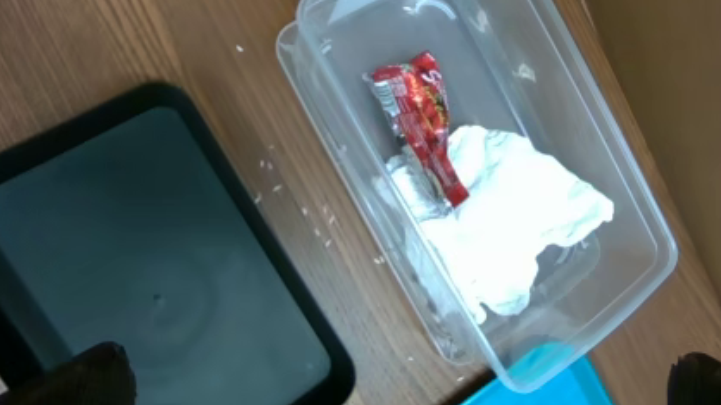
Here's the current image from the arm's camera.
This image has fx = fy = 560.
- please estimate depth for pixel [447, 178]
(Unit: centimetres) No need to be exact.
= 44
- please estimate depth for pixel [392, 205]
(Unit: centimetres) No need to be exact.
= 44
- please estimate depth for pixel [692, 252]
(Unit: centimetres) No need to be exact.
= 57
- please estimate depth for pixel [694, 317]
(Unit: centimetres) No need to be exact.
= 57
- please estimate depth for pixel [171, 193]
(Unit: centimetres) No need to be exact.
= 43
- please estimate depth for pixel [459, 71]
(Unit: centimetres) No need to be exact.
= 50
